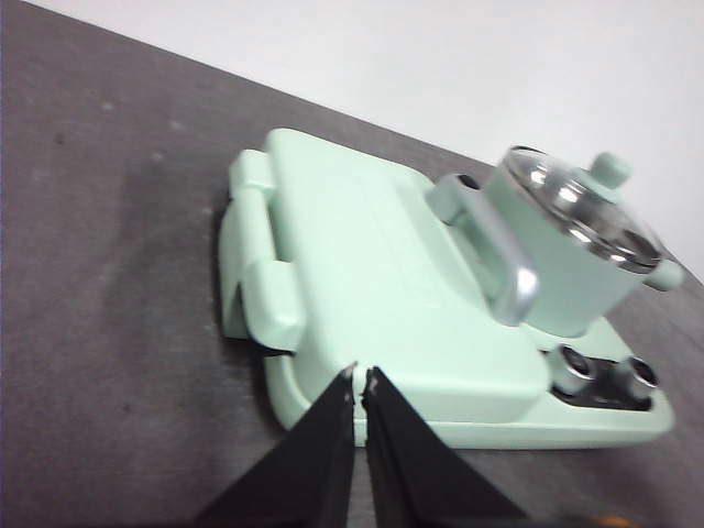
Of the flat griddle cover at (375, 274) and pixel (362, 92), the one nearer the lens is the flat griddle cover at (375, 274).
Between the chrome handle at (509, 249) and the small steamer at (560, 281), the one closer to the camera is the chrome handle.
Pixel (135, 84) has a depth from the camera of 53.4 cm.
